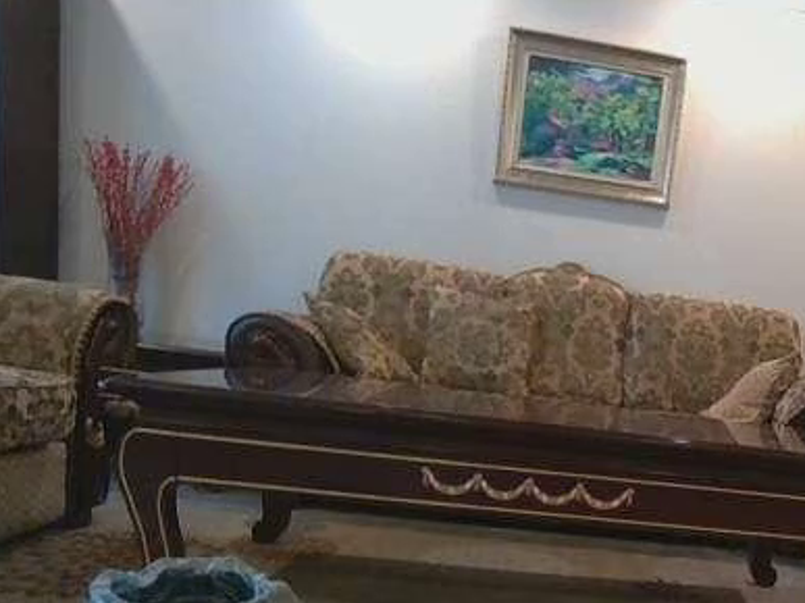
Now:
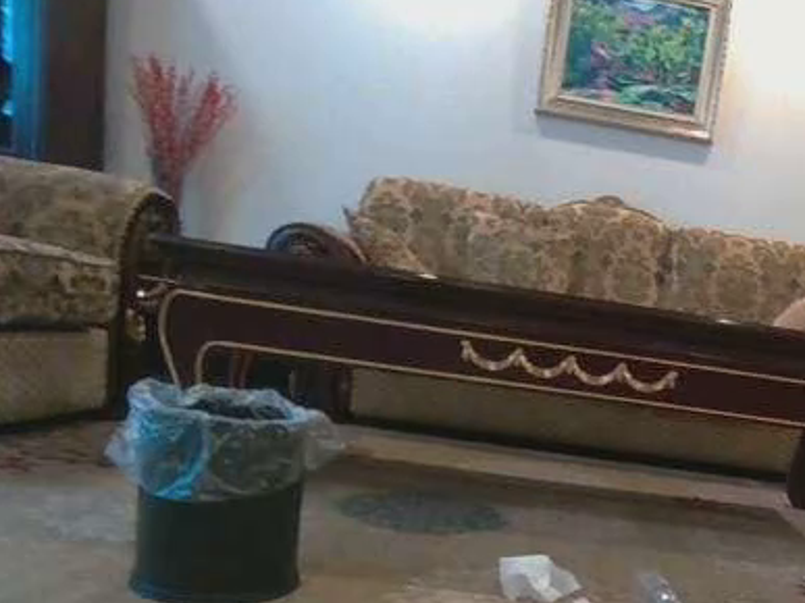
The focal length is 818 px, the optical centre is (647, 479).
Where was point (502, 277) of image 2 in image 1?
[463, 353]
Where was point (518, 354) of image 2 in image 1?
[478, 479]
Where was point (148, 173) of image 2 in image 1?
[104, 254]
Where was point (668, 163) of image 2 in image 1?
[626, 227]
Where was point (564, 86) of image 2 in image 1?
[521, 155]
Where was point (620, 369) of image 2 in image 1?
[578, 488]
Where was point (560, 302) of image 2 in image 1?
[517, 428]
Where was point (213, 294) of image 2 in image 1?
[172, 431]
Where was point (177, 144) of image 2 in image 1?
[133, 224]
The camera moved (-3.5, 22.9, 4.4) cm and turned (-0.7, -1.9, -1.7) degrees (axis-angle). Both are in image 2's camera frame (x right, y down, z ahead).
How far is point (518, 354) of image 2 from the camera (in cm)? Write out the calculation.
In image 1: (478, 479)
Lens distortion: small
With the camera's turn undone = (478, 479) rotated by (0.7, 1.9, 1.7) degrees = (506, 464)
Shift in y = 464 - 354 = 110 px
Pixels from centre = 464 - 479 = -15 px
Depth = (focal length * move down - pixels from centre * move ahead) / shift = (818 * 22.9 - (-15) * 4.4) / 110 = (18732.2 - (-66)) / 110 = 18798.2 / 110 = 170.9 cm
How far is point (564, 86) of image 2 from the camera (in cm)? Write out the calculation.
In image 1: (521, 155)
Lens distortion: small
With the camera's turn undone = (521, 155) rotated by (0.7, 1.9, 1.7) degrees = (558, 142)
Shift in y = 142 - 86 = 56 px
Pixels from centre = 142 - 479 = -337 px
Depth = (focal length * move down - pixels from centre * move ahead) / shift = (818 * 22.9 - (-337) * 4.4) / 56 = (18732.2 - (-1482.8)) / 56 = 20215 / 56 = 361.0 cm
